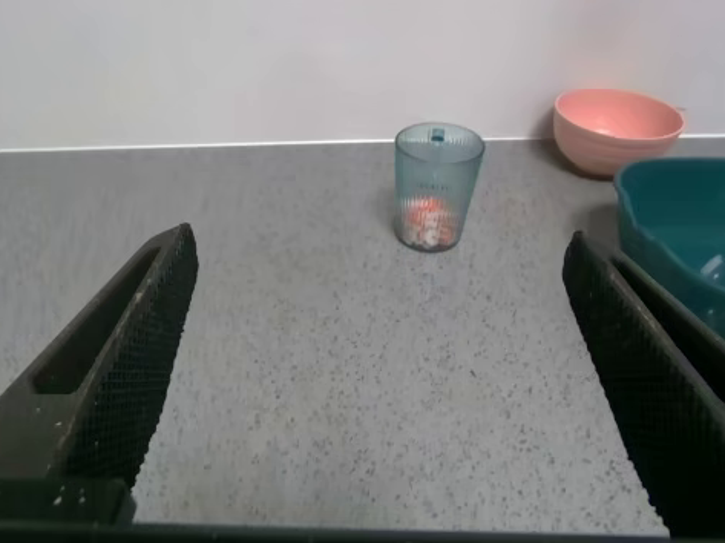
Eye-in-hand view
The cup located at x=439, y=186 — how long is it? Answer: Roughly 129 millimetres at its longest.
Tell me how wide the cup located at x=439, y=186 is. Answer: 75 millimetres wide.
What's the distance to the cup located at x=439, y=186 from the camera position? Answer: 454 millimetres, roughly.
